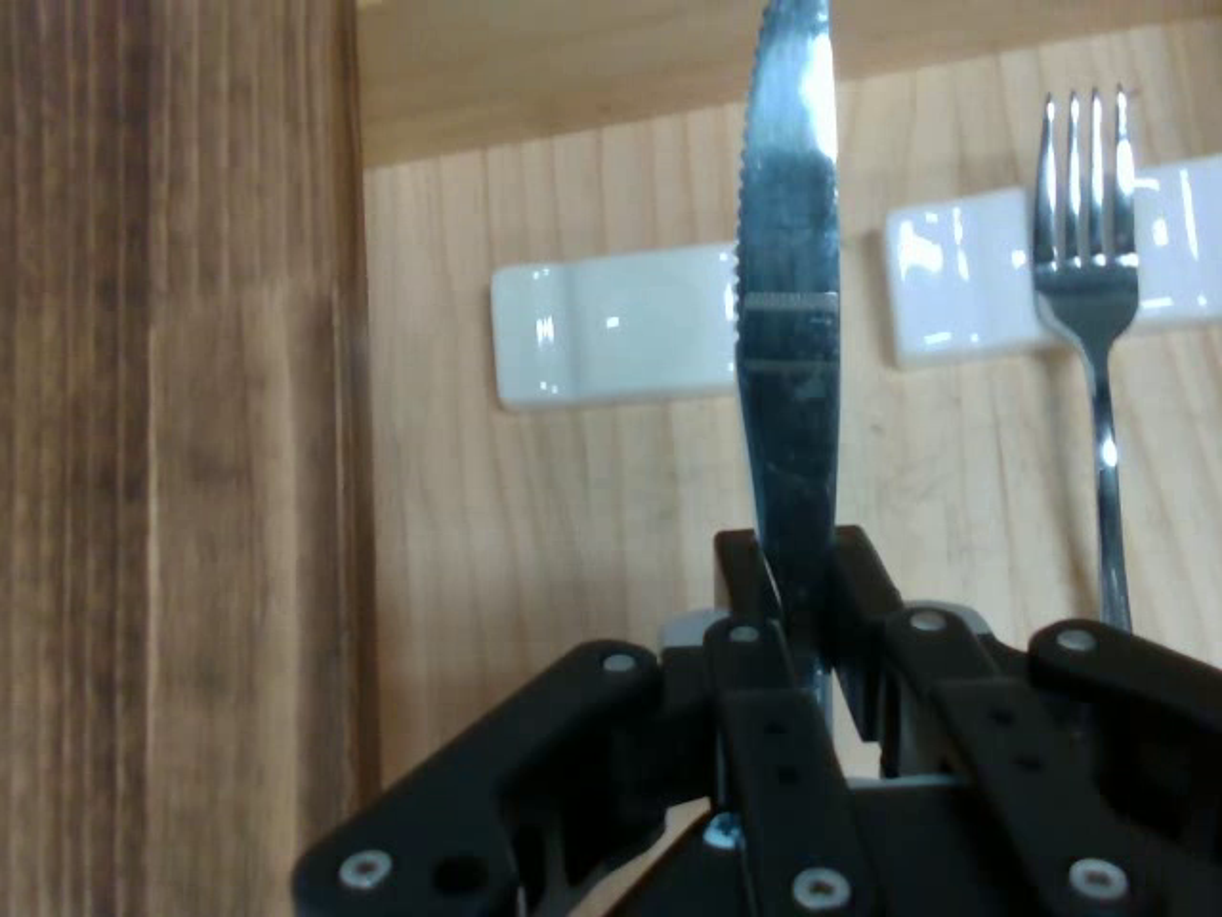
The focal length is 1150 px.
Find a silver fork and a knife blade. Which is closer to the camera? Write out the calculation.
Silver fork: pixel (1091, 211), depth ~ 31.5 cm
Knife blade: pixel (791, 323), depth ~ 17.1 cm
Compare the depths: 17.1 < 31.5
Answer: knife blade
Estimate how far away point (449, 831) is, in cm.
11.0
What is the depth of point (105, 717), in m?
0.263
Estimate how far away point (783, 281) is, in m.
0.168
